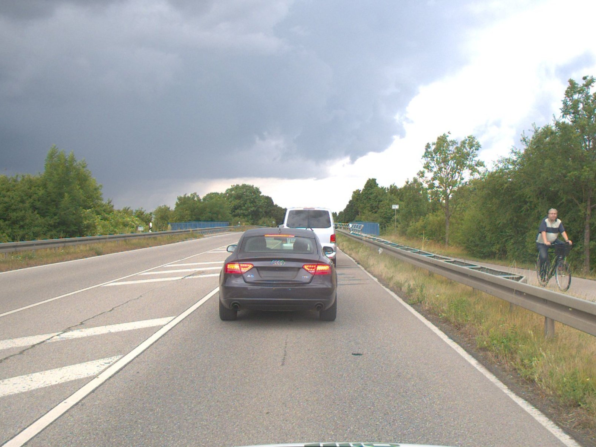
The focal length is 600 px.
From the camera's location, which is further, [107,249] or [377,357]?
[107,249]

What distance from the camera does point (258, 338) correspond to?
26.2ft

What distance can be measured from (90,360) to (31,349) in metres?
1.11

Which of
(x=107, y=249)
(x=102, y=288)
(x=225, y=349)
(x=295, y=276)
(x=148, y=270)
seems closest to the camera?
(x=225, y=349)

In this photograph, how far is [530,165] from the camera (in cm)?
1978

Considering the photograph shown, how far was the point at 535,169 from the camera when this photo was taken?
771 inches

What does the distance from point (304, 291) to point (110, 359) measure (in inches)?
110

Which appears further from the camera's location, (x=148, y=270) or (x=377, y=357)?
(x=148, y=270)

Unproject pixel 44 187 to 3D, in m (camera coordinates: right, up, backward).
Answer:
(-13.88, 1.88, -33.50)

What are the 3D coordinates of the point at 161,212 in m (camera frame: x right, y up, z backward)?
(-17.97, 1.43, -79.94)

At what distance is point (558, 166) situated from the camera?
715 inches

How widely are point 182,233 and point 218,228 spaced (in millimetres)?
19214

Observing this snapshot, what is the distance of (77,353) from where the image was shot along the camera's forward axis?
6.97 meters

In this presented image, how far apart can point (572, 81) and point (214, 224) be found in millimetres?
56222

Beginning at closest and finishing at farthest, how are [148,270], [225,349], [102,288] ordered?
1. [225,349]
2. [102,288]
3. [148,270]

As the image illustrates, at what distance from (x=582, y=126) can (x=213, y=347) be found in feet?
48.2

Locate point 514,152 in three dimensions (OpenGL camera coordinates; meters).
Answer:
(8.24, 2.58, -22.62)

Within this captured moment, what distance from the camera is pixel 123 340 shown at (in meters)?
7.86

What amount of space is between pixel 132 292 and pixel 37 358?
20.2ft

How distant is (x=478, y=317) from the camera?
8.56 meters

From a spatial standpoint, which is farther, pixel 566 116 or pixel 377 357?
pixel 566 116

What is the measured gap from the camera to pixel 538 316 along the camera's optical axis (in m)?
7.79

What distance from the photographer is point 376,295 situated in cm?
1268
